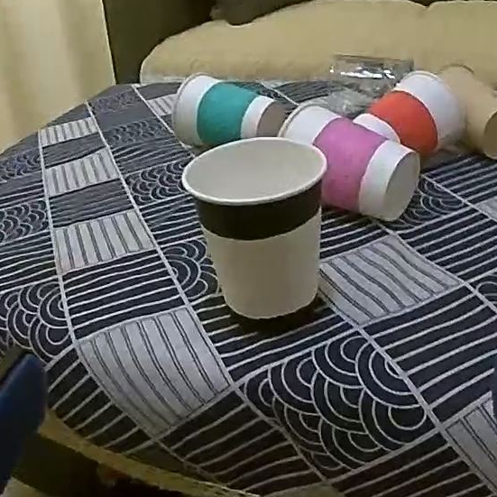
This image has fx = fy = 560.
Operator: Would sliding the brown paper cup at pixel (494,122) a little rightward in the image bring it nearer to the black-banded white paper cup at pixel (259,191)?
Robot: no
Operator: If a divider were set up midway between the black-banded white paper cup at pixel (259,191) and the brown paper cup at pixel (494,122), which compartment would the black-banded white paper cup at pixel (259,191) end up in, from the camera's view: right or left?
Robot: left
